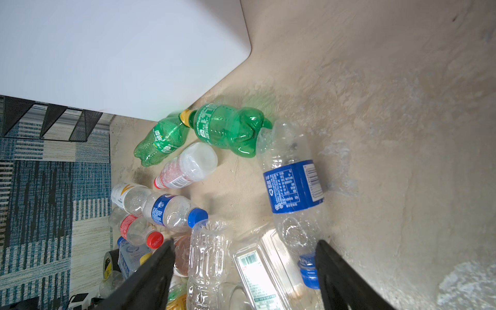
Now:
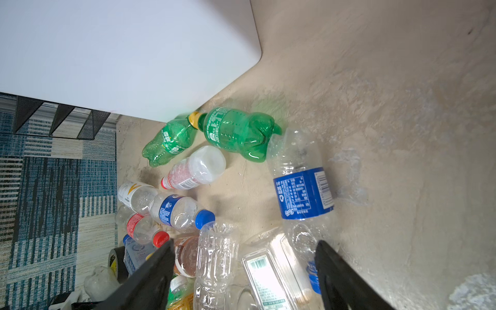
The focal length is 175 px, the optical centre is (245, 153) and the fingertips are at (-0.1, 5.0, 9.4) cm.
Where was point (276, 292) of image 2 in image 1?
[267, 288]
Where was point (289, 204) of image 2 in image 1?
[278, 198]
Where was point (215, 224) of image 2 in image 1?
[208, 222]
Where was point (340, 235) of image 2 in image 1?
[331, 228]
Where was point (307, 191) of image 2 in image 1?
[296, 184]
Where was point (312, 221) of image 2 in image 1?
[302, 214]
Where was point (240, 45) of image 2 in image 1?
[229, 40]
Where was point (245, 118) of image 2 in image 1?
[234, 113]
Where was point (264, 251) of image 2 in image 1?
[254, 246]
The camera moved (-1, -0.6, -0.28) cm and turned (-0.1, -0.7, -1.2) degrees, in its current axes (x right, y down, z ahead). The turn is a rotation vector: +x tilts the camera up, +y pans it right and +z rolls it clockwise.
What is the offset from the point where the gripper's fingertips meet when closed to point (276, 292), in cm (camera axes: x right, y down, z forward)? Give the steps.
In image 1: (267, 288)
Lens distortion: small
With the camera's turn undone = (267, 288) rotated by (0.1, 0.7, 1.2) degrees = (266, 288)
Disparity in x = 266 - 276 = -10 px
Pixels from centre = 266 - 245 = 21 px
Depth = (focal length × move right - pixels from centre × move ahead) / disparity = (175 × (-1) - 21 × (-0.28)) / (-10) = (-175 - (-5.88)) / (-10) = -169.12 / (-10) = 16.9 cm
Right of the camera ≈ 3.0 cm
Down from the camera ≈ 12.6 cm
From the fingertips = (right, down, depth) - fingertips = (3.0, 12.6, 16.9) - (-0.1, 5.0, 9.4) = (3.1, 7.6, 7.5) cm
Between the fingers? no
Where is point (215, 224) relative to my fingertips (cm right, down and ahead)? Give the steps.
In image 1: (208, 222)
Lens distortion: small
With the camera's turn undone = (208, 222) rotated by (0.1, 0.7, 1.2) degrees = (209, 221)
Disparity in x = 209 - 215 = -6 px, too small to triangulate
Depth ≈ 27.3 cm
Right of the camera ≈ -4.7 cm
Down from the camera ≈ 10.4 cm
From the fingertips = (right, down, depth) - fingertips = (-4.7, 10.4, 27.3) - (-0.1, 5.0, 9.4) = (-4.6, 5.4, 17.9) cm
Between the fingers? no
